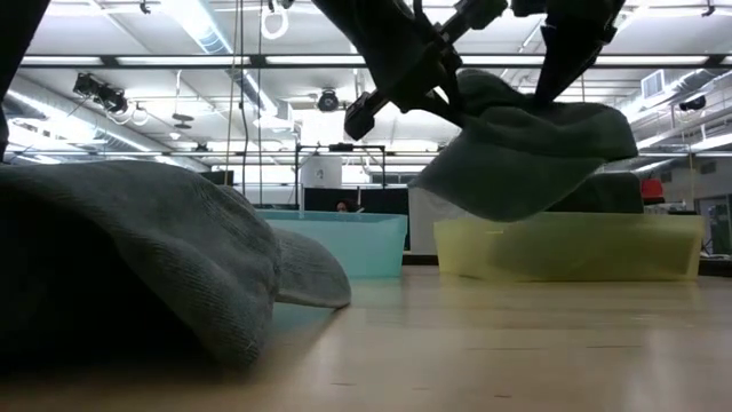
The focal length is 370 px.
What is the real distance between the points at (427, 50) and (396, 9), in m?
0.058
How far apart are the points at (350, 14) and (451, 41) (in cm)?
8.9
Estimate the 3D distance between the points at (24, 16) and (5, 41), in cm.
3.2
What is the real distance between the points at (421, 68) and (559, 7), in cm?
15.9
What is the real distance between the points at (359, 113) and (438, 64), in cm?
9.9
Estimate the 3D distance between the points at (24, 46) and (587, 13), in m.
0.550
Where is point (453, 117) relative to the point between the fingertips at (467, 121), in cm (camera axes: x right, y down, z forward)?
-1.7, -0.2, -1.2
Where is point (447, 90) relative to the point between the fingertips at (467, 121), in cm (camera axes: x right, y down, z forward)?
-2.8, -2.2, -3.4
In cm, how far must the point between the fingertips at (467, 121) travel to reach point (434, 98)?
5.1
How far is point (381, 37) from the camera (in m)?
0.317
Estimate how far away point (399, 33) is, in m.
0.301
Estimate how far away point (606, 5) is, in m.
0.318
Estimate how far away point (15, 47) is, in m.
0.380
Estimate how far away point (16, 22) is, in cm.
37.2
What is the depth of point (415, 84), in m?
0.293
